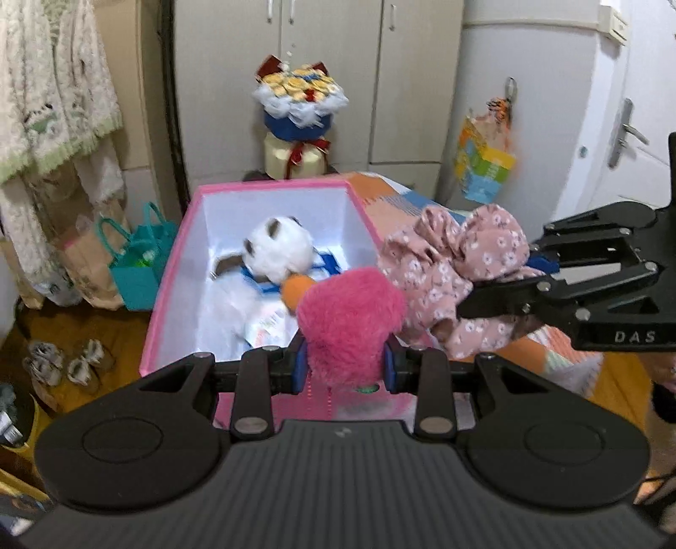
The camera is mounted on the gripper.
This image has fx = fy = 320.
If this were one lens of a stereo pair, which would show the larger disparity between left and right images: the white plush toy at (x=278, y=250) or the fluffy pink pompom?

the fluffy pink pompom

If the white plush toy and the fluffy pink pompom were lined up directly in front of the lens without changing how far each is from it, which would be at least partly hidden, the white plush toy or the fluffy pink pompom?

the white plush toy

